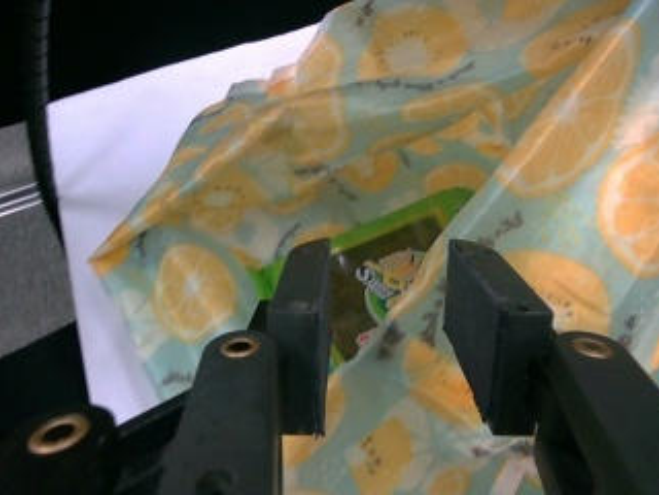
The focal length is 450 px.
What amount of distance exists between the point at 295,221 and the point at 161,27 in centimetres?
91.0

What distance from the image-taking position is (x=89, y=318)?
276 mm

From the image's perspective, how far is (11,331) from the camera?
1069mm

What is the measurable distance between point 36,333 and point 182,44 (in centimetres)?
74.1

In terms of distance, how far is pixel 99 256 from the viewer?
0.279 m

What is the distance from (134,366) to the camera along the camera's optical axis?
25.5 cm

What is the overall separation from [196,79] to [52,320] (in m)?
0.924

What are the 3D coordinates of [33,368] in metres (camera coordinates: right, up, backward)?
(-0.237, -0.097, -0.370)

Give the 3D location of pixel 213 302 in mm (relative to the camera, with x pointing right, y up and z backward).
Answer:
(-65, -30, -254)

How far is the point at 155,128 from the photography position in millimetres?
361

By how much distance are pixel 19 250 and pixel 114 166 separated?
1.064 meters

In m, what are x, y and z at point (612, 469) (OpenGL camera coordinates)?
(0.031, -0.024, -0.048)

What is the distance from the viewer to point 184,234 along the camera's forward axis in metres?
0.272

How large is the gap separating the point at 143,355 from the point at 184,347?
2.2cm

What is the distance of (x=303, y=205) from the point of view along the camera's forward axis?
0.272 meters

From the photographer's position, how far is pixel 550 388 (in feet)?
0.219

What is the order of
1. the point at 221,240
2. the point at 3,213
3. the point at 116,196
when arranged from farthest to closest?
the point at 3,213
the point at 116,196
the point at 221,240

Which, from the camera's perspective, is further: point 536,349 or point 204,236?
point 204,236

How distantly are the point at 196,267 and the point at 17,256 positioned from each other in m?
1.167

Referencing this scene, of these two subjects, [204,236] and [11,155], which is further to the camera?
[11,155]

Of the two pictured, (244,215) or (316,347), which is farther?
(244,215)

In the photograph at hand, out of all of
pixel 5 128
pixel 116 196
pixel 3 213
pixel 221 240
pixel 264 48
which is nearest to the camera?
pixel 221 240

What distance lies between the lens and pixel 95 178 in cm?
33.8
